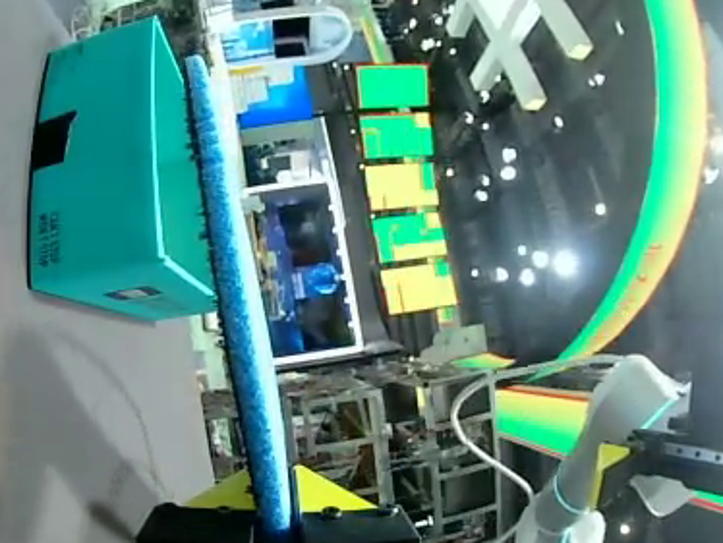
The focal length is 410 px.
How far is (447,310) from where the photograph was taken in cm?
719.6

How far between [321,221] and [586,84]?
4834 millimetres

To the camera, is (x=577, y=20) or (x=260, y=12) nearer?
(x=577, y=20)

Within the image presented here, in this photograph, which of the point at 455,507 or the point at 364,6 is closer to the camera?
the point at 455,507

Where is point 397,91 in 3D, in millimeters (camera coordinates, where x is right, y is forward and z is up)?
(783, 7412, 3485)

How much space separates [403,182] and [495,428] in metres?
5.72

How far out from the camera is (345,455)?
2204mm

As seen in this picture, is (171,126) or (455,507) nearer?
(171,126)

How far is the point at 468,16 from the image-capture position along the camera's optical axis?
625.1 cm

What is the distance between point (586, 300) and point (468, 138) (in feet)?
12.43

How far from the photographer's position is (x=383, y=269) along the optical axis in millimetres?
7054

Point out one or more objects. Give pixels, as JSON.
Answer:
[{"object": "insole", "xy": [244, 323]}]

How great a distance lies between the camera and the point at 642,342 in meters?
4.34

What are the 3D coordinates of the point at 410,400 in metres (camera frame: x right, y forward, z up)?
(0.322, 2.464, -0.797)

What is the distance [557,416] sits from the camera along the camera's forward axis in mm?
4824

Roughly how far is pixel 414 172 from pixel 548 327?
11.949 feet

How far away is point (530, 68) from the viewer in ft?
17.66

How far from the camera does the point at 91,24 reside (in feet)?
5.99
